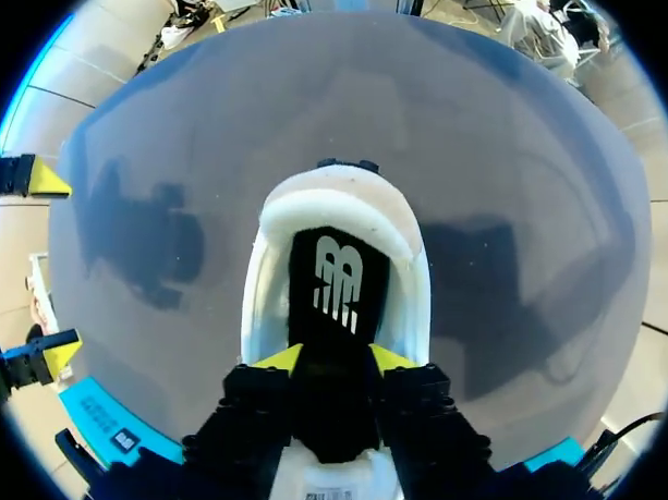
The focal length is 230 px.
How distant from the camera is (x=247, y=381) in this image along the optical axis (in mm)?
76

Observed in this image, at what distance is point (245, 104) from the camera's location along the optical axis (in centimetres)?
17.9

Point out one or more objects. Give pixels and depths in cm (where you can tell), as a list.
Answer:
- black insole (337, 281)
- white sneaker (410, 285)
- dark table (514, 155): 15.6 cm
- teal shoebox (99, 413)

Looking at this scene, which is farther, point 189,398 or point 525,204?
point 189,398

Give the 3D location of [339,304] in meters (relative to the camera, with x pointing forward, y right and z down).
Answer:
(0.131, 0.003, 0.031)

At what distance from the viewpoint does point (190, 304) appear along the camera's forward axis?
19.3 cm

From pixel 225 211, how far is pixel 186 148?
93mm

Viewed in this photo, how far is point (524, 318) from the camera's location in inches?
6.34

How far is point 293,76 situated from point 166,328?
0.30m

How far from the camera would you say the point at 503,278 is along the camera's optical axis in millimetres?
163

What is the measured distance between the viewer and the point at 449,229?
0.548 feet

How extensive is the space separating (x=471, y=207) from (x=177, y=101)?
33.8 cm

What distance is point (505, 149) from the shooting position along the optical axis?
157mm

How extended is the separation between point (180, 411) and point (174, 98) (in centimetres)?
41.4

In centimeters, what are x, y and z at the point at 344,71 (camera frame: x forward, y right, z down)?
(16.9, 0.9, -16.8)

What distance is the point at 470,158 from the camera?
162mm

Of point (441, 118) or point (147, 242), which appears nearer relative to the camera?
point (441, 118)

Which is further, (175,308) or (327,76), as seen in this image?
(175,308)
